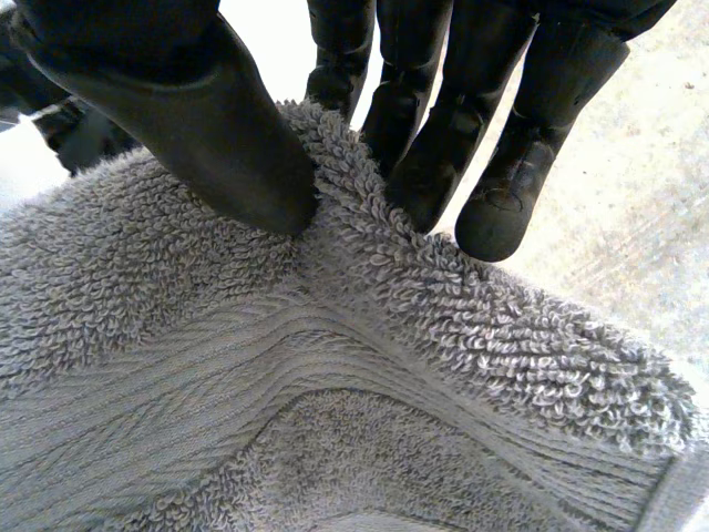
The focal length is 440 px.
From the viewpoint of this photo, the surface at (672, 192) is 610 millimetres away.
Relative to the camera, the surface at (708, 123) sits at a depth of 595 millimetres.
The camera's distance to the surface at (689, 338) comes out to 575 millimetres.
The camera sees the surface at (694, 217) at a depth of 591 millimetres.
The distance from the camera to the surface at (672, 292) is 594 millimetres.
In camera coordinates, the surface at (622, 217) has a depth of 647 millimetres.
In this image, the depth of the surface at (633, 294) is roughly 624 millimetres.
